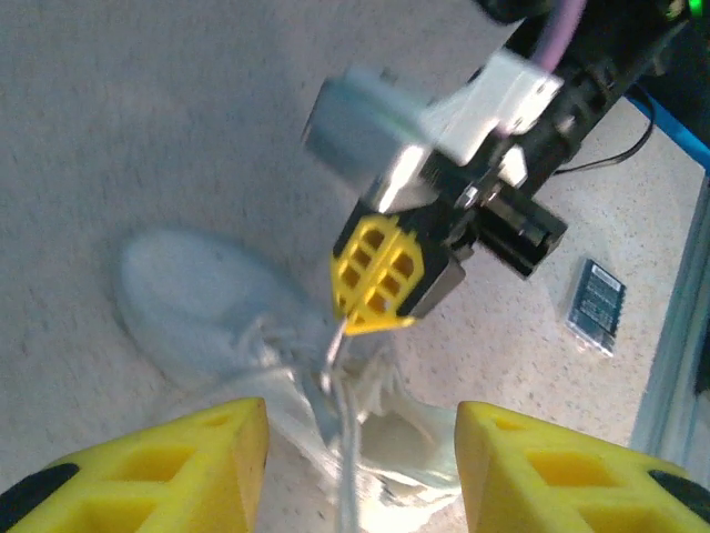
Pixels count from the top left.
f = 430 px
Suppose the lens faces north horizontally: is the shoe more to the east or west of the image centre? -> west
Which side of the shoe would you tap to send it away from the middle of the picture, right or left? -> right
